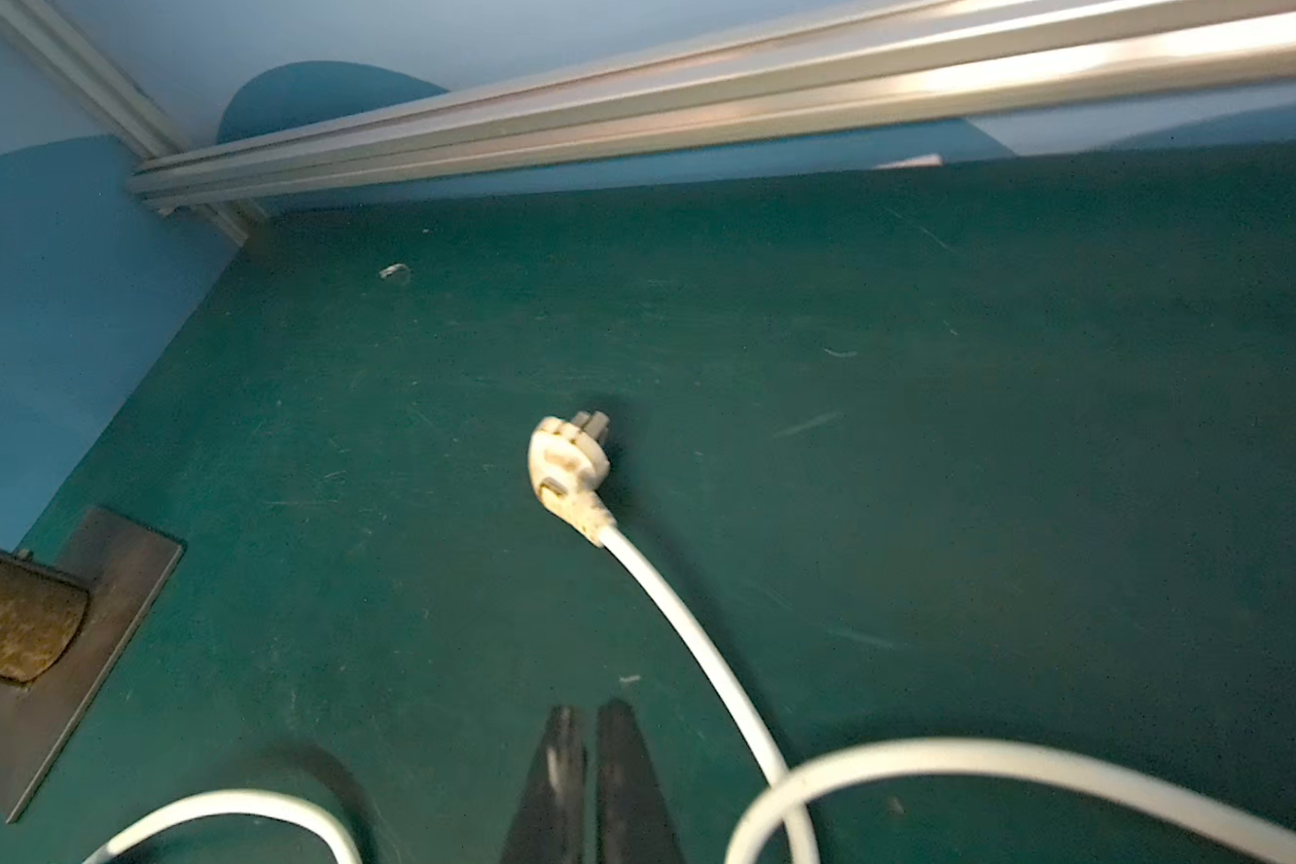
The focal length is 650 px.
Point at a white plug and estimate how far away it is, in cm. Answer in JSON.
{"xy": [567, 462], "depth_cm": 27.3}
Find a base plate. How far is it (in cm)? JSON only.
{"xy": [9, 722], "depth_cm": 39.4}
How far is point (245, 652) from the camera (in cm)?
33.5
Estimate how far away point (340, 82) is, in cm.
47.2
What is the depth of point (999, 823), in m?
0.171
